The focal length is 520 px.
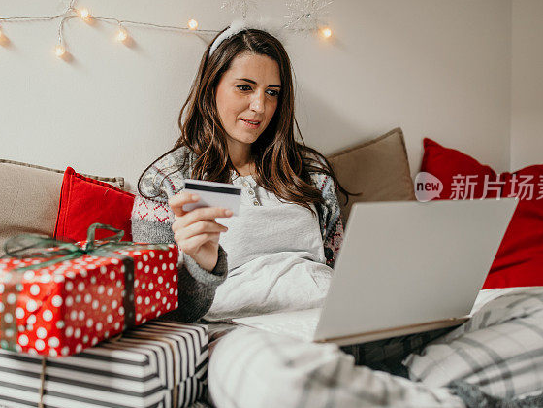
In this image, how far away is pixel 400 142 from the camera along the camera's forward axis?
1844mm

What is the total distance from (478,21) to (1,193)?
193cm

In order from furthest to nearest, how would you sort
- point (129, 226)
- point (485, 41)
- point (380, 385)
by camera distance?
point (485, 41), point (129, 226), point (380, 385)

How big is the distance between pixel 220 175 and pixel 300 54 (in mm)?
610

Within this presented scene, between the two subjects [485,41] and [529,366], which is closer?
[529,366]

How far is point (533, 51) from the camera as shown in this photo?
7.08ft

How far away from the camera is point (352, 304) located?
0.77 metres

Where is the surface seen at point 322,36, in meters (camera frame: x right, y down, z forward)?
(0.17, -0.57, 1.76)

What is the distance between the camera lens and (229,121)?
1.36 metres

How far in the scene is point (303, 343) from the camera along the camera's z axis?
2.38ft

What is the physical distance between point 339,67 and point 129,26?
755mm

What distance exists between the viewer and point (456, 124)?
6.94 feet

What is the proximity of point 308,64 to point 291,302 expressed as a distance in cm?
90

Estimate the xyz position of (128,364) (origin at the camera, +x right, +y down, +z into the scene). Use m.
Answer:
(-0.21, 0.23, 0.74)

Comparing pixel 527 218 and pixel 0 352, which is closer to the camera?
pixel 0 352

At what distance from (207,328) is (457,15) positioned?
67.1 inches

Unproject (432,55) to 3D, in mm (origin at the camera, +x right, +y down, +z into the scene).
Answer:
(628, -578, 2040)

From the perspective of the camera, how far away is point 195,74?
1.50 metres

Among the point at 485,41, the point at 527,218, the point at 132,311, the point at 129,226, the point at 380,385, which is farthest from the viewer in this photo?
the point at 485,41

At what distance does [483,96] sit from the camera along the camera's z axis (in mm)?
2176

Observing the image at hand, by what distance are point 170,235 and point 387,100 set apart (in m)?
1.10

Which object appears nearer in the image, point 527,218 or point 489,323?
point 489,323

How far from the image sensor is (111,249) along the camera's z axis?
0.87 m
